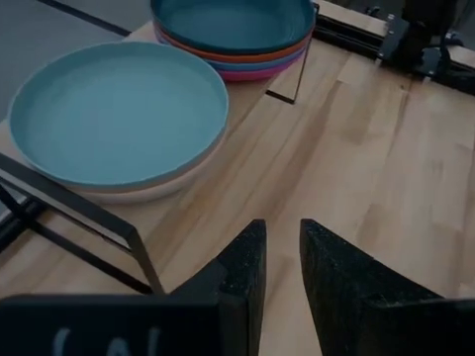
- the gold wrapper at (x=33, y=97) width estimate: no gold wrapper in this image
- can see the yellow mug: no
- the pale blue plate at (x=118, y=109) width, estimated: 178 millimeters
